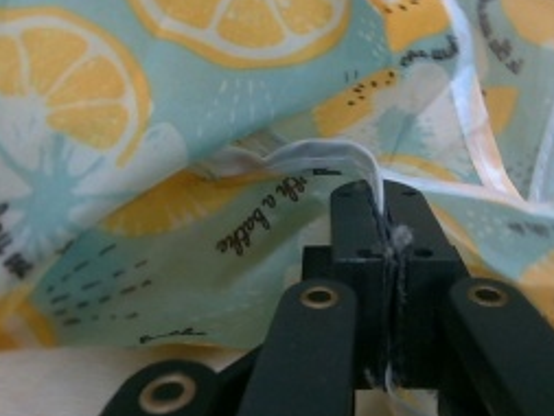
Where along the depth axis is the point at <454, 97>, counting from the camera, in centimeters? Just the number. 13.4
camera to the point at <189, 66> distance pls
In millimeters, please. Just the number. 107
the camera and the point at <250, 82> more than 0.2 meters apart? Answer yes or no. No
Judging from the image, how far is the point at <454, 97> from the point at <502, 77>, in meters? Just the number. 0.018
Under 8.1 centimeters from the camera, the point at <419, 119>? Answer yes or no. No
